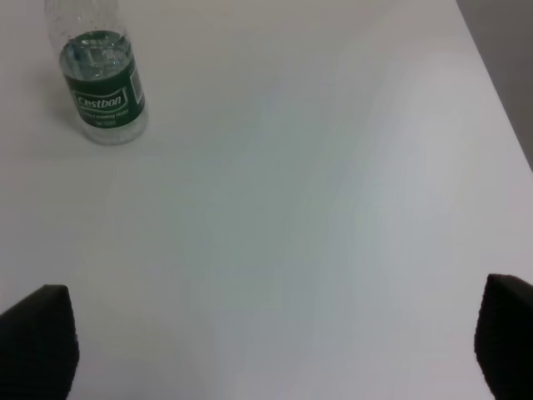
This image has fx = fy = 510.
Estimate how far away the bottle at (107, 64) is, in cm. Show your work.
Actual size ≈ 5.4 cm
Endpoints: (65, 78), (134, 56)
Size in pixels = √((134 - 65)² + (78 - 56)²) = 72 px
Depth = focal length × actual size / size in pixels = 510 × 5.4 / 72 = 38.2 cm
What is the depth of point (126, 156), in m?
0.431
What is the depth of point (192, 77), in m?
0.500
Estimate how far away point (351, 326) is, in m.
0.361
